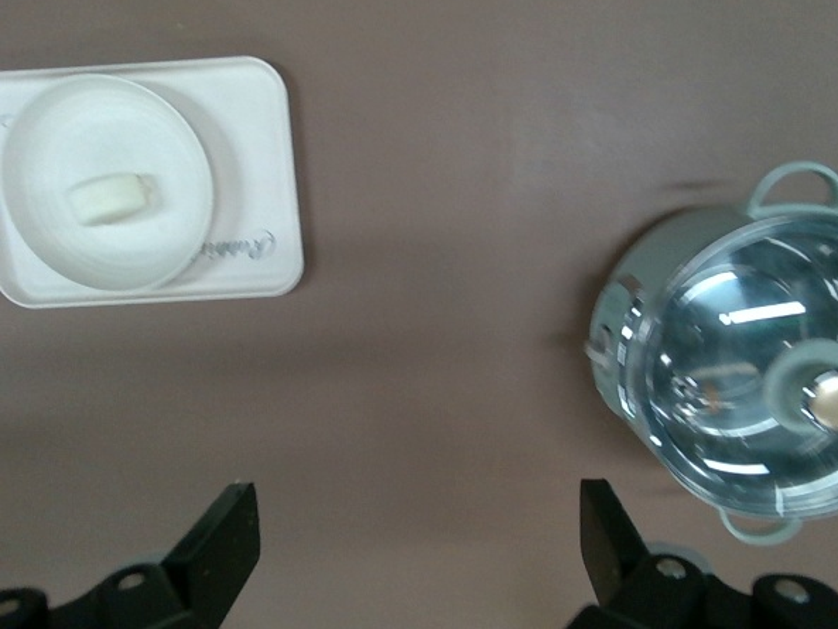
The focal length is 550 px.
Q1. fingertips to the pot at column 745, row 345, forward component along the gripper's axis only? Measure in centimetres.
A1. About 32.5 cm

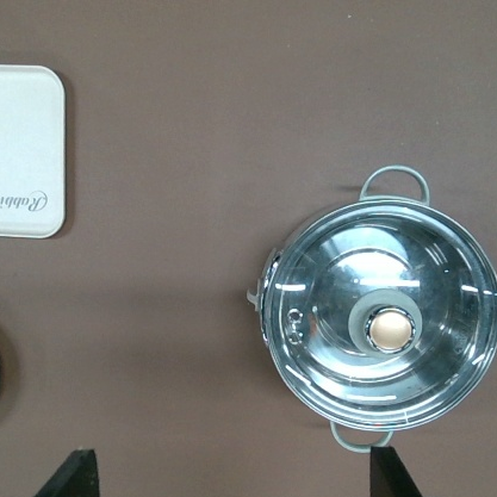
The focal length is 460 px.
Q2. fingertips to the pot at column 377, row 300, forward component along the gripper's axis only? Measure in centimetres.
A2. About 27.6 cm

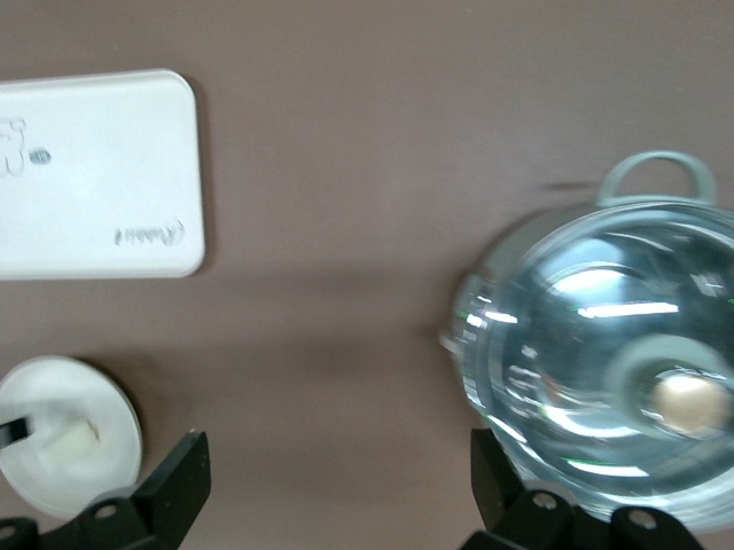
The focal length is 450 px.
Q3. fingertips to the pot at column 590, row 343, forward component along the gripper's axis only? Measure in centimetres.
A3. About 23.4 cm

